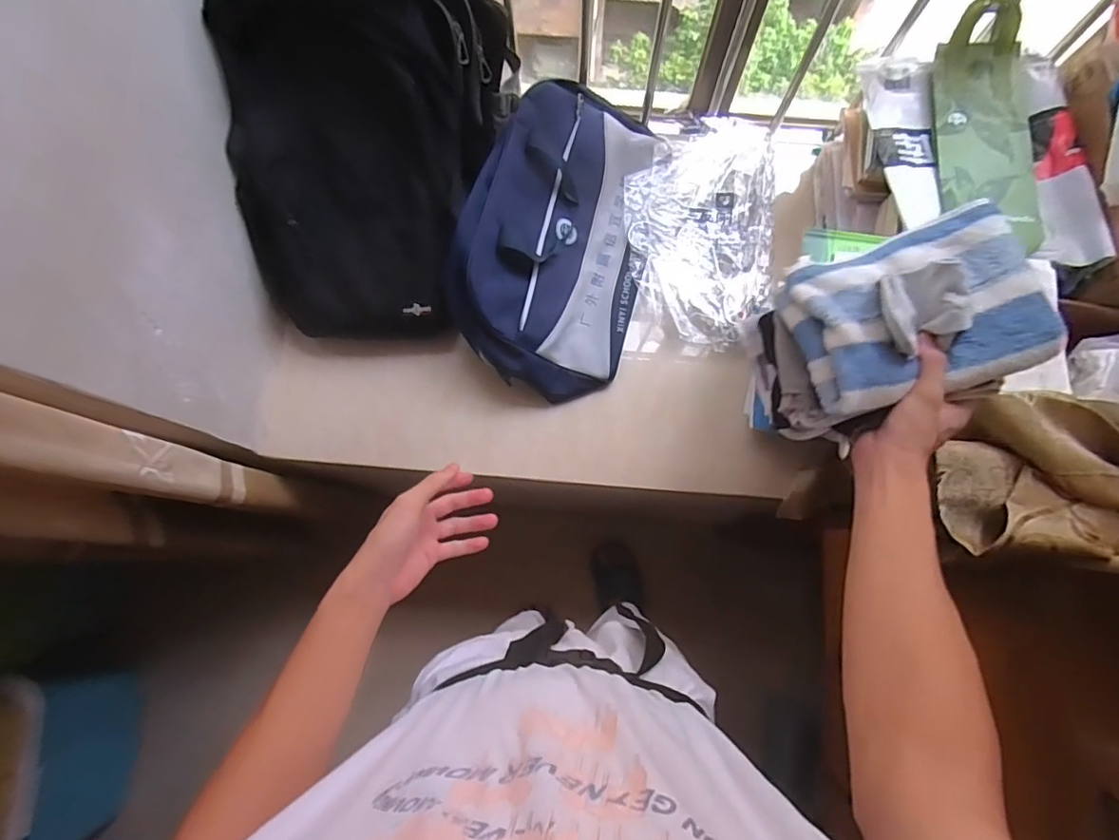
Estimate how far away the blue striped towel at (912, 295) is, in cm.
49.8
